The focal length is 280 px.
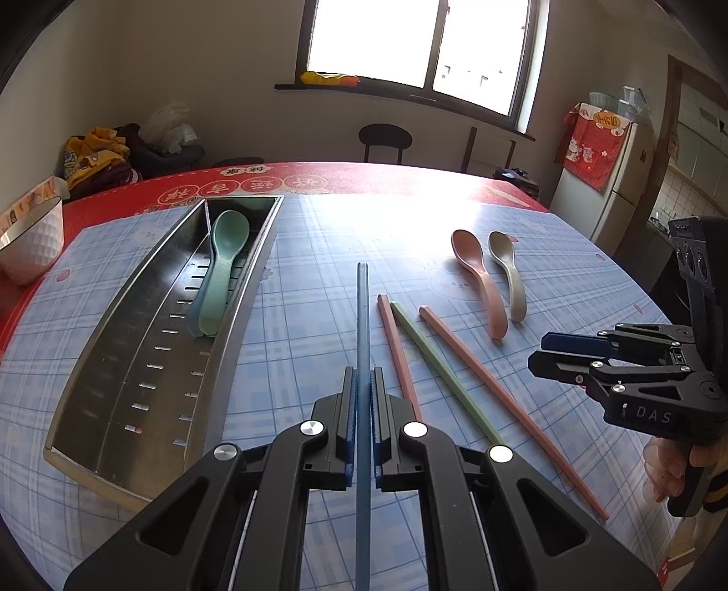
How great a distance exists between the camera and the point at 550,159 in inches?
57.77

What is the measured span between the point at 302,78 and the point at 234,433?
130.3cm

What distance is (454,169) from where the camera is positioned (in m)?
1.397

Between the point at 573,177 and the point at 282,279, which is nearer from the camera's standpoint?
the point at 282,279

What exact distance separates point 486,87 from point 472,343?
71.47 inches

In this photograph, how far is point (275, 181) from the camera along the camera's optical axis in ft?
1.390

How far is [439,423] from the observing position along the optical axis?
14.9 cm

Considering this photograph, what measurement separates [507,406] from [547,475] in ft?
0.189

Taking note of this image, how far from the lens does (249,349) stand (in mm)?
172

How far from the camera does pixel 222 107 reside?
858 millimetres

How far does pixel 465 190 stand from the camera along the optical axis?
20.50 inches

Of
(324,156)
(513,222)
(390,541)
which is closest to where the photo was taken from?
(390,541)

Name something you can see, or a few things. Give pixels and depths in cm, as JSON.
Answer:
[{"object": "worktop", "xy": [319, 255], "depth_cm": 26.4}, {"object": "blue chopstick", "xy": [363, 318], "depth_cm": 15.2}, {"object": "long metal tray", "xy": [137, 364], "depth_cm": 14.2}, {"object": "green chopstick", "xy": [437, 364], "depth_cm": 17.7}, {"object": "green spoon", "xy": [221, 268], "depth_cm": 19.3}, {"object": "pink chopstick", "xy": [398, 350], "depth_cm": 18.2}]

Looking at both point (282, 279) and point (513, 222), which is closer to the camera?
point (282, 279)

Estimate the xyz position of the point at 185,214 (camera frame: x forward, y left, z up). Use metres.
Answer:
(0.221, 0.169, 0.084)

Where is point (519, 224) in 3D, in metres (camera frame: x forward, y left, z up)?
(0.431, -0.282, 0.140)

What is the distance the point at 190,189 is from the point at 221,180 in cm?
6.0

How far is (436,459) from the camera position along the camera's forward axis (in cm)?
6.5
